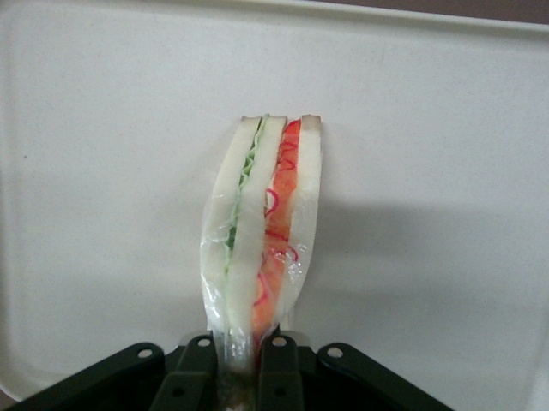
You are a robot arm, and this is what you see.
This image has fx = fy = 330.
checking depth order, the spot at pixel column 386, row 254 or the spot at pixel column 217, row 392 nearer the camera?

the spot at pixel column 217, row 392

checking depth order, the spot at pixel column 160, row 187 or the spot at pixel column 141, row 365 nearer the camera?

the spot at pixel column 141, row 365

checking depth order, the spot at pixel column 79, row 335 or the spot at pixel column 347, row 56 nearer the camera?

the spot at pixel column 347, row 56

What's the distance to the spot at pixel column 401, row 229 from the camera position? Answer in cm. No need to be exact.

21 centimeters

